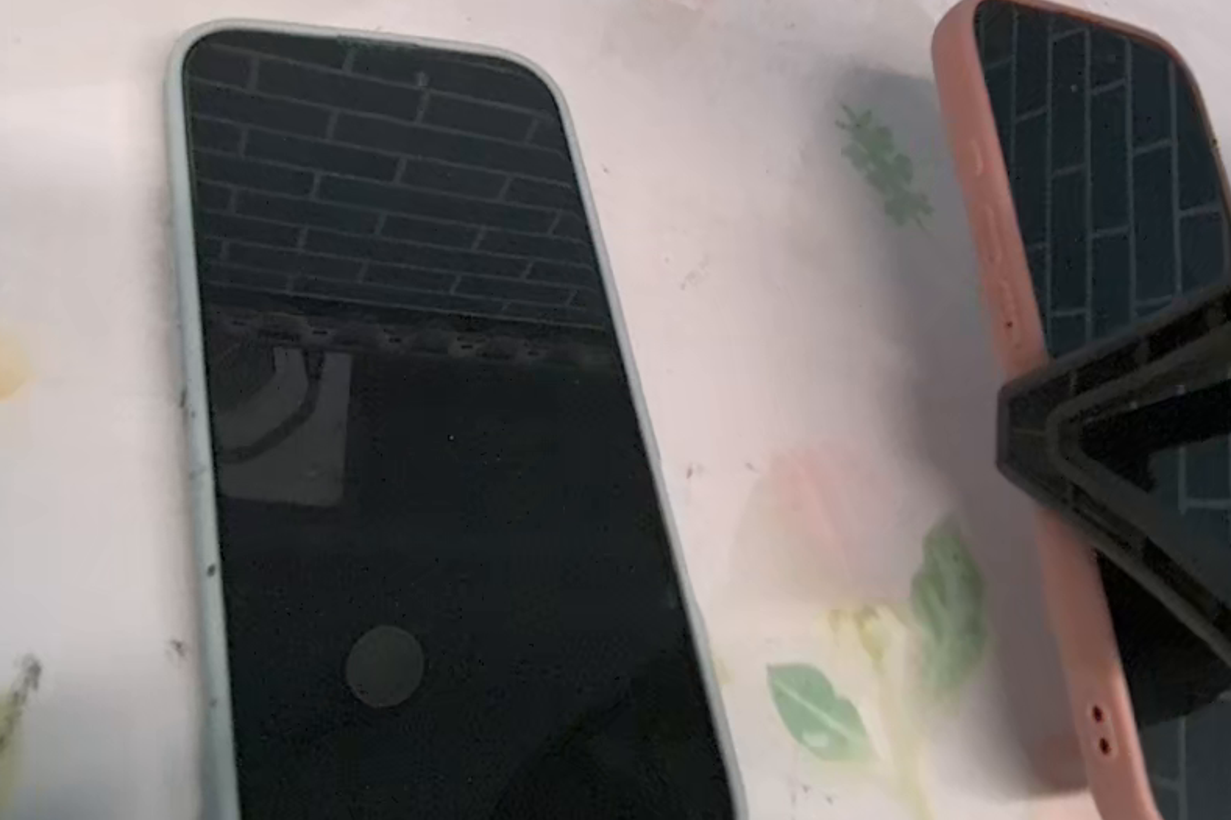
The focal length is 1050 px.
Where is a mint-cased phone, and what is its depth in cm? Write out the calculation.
Position in the image: (445, 519)
Edges: (195, 536), (665, 510)
Size in pixels = sqrt((665 - 195)**2 + (536 - 510)**2) = 471 px
Actual size ~ 7.3 cm
Depth = focal length * actual size / size in pixels = 1050 * 7.3 / 471 = 16.3 cm
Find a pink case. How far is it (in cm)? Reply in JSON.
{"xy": [1102, 273], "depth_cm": 19.6}
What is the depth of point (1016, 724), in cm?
19.8
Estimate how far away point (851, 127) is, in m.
0.265
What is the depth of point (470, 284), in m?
0.182
